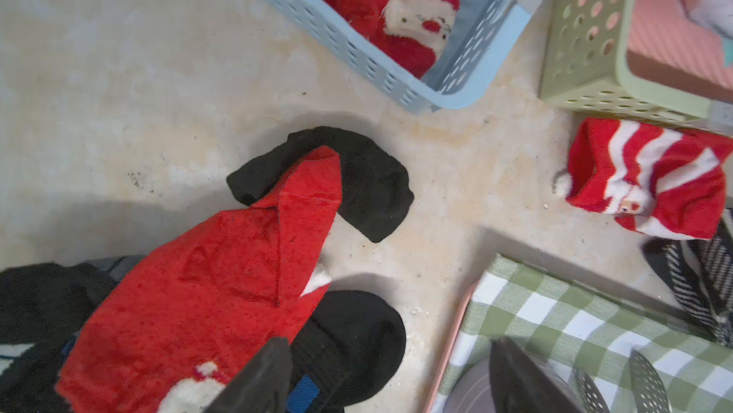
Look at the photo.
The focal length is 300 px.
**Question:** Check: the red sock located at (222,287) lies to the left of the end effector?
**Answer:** yes

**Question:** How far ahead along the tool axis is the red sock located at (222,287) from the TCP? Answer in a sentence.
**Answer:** The fingertips would draw level with the red sock located at (222,287) after a forward move of 0.071 m.

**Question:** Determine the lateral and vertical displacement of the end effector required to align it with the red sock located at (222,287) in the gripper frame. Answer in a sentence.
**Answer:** To line the gripper up with the red sock located at (222,287) in its own frame, it should move 0.097 m left and 0.049 m down.

